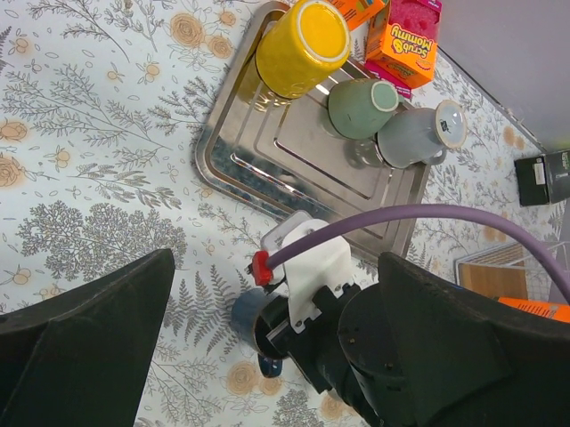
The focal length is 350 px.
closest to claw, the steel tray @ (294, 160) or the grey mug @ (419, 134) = The steel tray.
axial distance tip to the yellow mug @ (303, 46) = 29.2 cm.
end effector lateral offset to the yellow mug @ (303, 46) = 2.6 cm right.
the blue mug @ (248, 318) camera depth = 35.1 cm.
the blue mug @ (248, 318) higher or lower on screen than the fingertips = Lower.
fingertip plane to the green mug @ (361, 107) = 31.6 cm.
